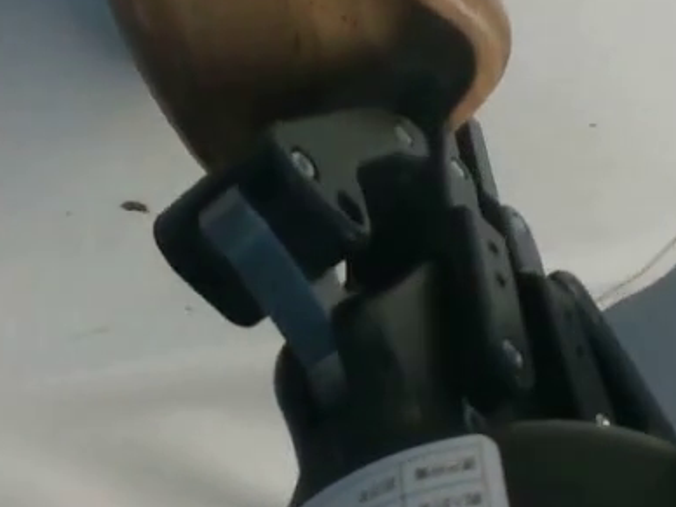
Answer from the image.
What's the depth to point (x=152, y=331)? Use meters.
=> About 0.406 m.
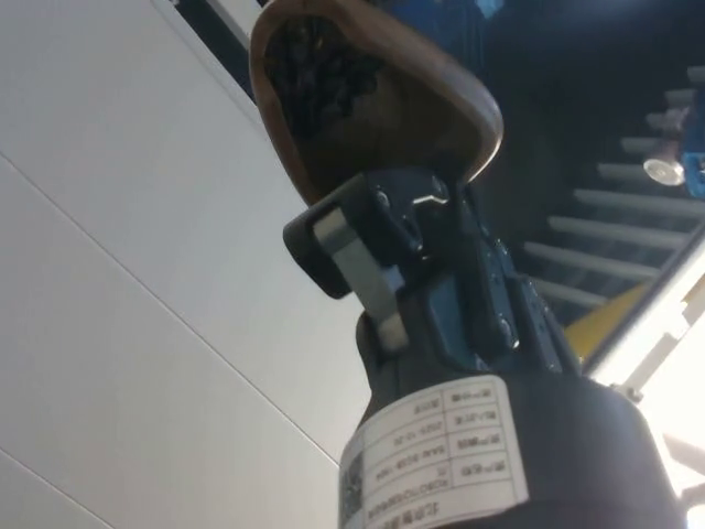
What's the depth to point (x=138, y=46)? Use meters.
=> About 1.210 m.
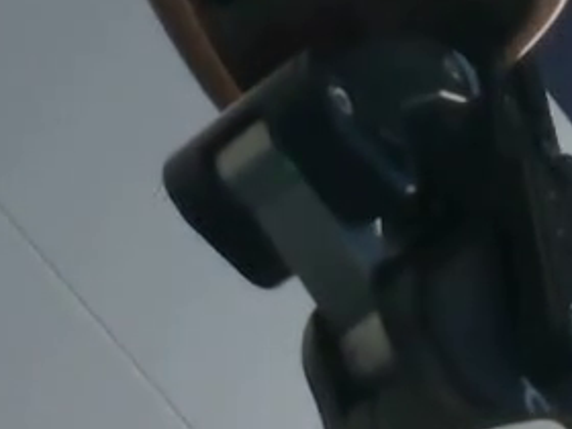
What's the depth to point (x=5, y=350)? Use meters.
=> About 1.277 m.
